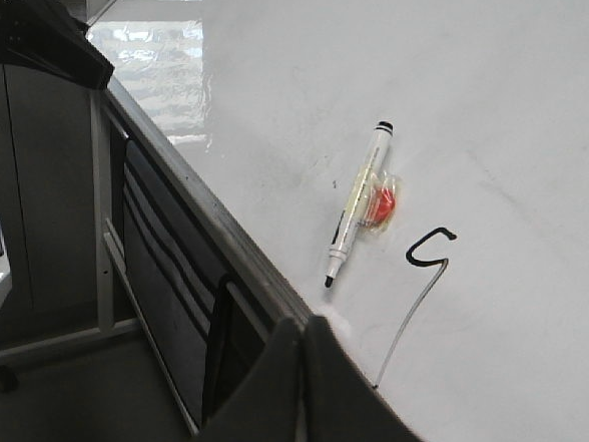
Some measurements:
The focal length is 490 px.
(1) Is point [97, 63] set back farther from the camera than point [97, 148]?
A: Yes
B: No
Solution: B
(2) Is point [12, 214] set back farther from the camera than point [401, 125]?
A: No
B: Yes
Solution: B
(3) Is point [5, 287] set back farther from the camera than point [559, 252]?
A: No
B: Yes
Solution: B
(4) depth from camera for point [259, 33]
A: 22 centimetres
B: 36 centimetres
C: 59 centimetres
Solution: C
